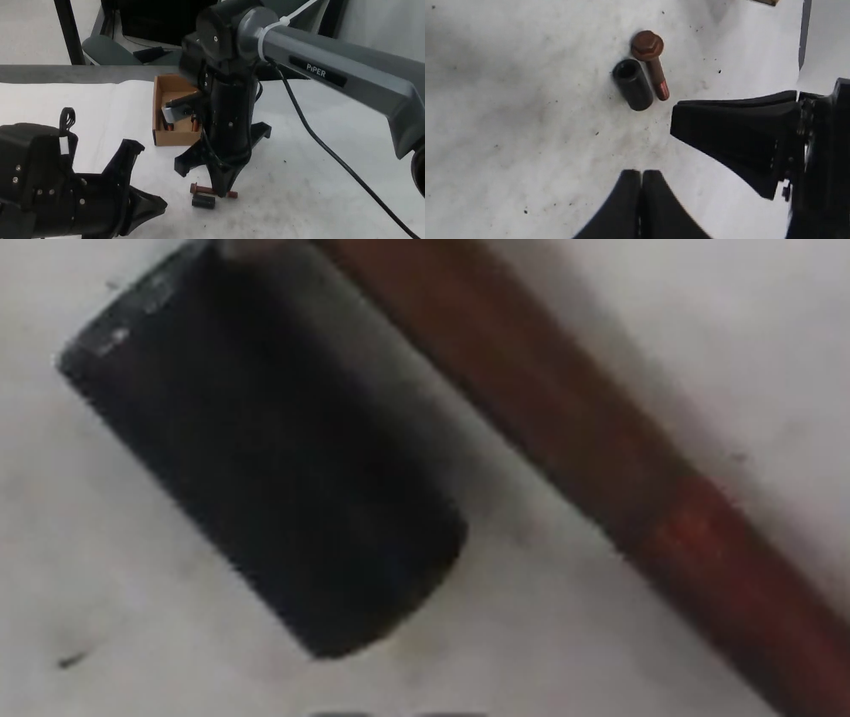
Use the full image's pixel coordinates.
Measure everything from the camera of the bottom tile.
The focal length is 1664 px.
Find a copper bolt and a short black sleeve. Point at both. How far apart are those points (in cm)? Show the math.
Copper bolt: pixel (508, 383), depth ~ 13.2 cm
Short black sleeve: pixel (270, 450), depth ~ 13.6 cm
Gap in the image plane ~ 2.0 cm
Depth gap = 13.6 - 13.2 = 0.4 cm
Distance = sqrt(gap in the image plane**2 + depth gap**2) = sqrt(2.0**2 + 0.4**2) = 2.0 cm
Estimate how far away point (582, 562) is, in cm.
15.2
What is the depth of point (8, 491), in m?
0.161
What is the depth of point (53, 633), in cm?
16.8
